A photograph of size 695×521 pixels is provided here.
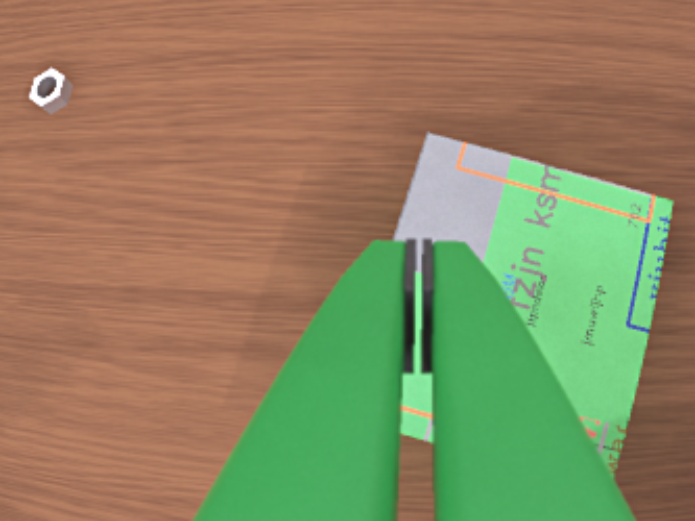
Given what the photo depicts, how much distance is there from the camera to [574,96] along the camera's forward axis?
0.23 metres

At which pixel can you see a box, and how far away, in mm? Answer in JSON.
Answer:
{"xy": [549, 269], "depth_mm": 177}

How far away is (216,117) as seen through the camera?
0.24 metres

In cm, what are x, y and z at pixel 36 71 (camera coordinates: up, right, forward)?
(8.2, -14.4, 26.3)

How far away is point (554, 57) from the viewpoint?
0.766ft

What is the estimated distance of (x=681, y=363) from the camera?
20.0cm

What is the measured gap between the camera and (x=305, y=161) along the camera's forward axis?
0.23 meters

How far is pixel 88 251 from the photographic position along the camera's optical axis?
9.36 inches

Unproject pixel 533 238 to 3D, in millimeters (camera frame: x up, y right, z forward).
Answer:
(6, 53, 180)

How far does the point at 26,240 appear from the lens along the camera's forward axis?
0.24m

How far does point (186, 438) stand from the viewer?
8.50 inches

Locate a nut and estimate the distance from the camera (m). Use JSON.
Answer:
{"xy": [46, 86], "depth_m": 0.256}
